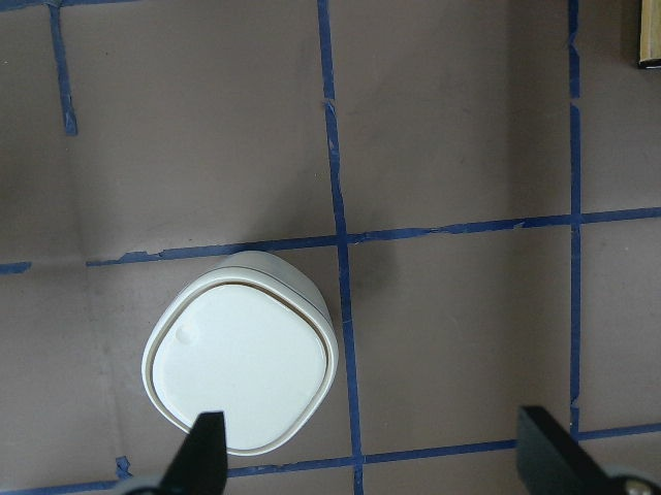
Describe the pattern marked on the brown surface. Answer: Strips of blue tape form a rough grid across it.
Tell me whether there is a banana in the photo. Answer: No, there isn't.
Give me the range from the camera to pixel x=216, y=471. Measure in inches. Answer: It's about 5.3 inches away.
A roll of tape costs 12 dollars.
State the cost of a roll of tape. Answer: 12 dollars
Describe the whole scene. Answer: A white container-like object with a flat, rounded face sits on a brown surface marked with strips of blue tape. Dark gripper fingers show at the bottom edge, and part of a light tan object with a dark edge is visible in the top right corner.
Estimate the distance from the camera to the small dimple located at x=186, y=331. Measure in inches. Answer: Maybe 13.4 inches.
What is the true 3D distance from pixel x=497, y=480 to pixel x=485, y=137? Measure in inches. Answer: Just about 14.4 inches.
